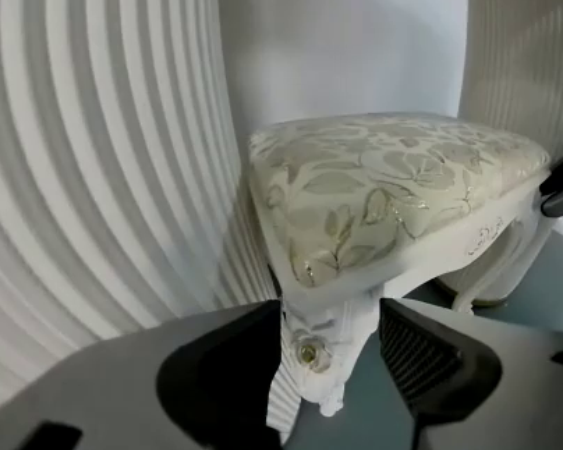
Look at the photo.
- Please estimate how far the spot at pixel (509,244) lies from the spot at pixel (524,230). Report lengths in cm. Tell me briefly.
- 3.2 cm
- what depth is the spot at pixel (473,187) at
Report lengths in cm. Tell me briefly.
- Around 9.3 cm.
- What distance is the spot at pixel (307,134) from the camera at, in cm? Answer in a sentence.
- The spot at pixel (307,134) sits about 17.0 cm away.
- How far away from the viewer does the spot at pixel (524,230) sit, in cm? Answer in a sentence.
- It's about 18.1 cm away.
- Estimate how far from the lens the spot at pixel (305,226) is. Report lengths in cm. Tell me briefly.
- About 9.6 cm from the camera.
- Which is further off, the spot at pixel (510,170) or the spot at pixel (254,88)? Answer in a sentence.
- The spot at pixel (254,88) is further.
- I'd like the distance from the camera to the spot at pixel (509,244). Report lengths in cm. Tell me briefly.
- 20.1 cm from the camera.
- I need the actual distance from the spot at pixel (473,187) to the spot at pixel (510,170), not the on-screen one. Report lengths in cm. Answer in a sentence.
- I'd say 6.2 cm.
